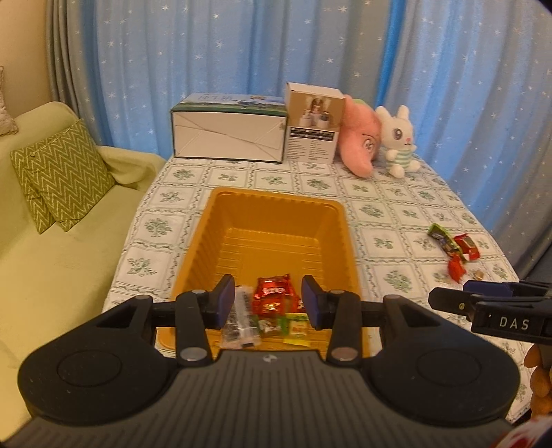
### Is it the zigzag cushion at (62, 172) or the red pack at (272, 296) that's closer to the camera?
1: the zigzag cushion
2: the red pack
2: the red pack

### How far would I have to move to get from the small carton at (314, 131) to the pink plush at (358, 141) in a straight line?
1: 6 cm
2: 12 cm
2: 12 cm

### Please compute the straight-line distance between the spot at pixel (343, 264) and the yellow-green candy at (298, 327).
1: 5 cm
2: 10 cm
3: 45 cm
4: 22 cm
2: 10 cm

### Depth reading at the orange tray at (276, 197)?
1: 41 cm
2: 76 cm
1: 41 cm

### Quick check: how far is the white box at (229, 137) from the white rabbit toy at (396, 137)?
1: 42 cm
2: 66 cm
1: 42 cm

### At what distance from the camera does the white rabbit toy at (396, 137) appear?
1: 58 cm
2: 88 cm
1: 58 cm

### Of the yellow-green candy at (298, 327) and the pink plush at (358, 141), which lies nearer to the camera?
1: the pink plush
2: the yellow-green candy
2: the yellow-green candy

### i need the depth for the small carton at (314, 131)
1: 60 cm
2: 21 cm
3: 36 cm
1: 60 cm

